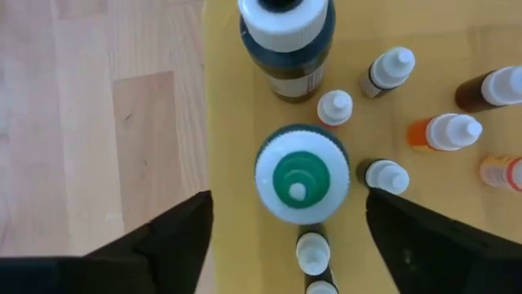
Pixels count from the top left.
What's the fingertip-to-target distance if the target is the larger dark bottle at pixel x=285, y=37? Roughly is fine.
Estimated at 6 centimetres.

